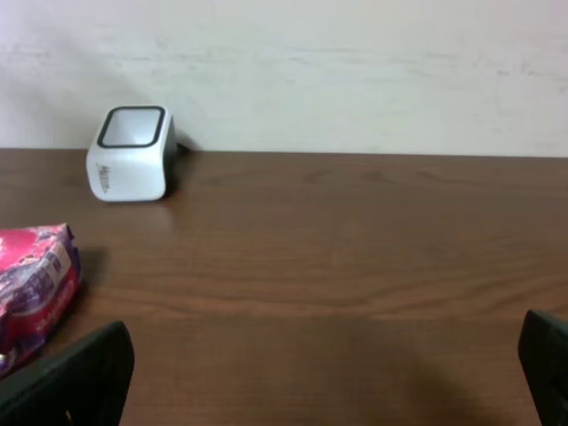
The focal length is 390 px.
1. I need to know which is nearer the camera, point <126, 368> or point <191, 73>.
Options: point <126, 368> | point <191, 73>
point <126, 368>
2. Need depth of point <387, 57> from the camera.
Options: 68 in | 20 in | 30 in | 46 in
20 in
3. What's the length of the vector from point <387, 57> to point <489, 260>?
Options: 48 in | 24 in | 12 in
12 in
4. what is distance of point <266, 234> to the camera
Options: 9 in | 16 in | 30 in | 56 in
16 in
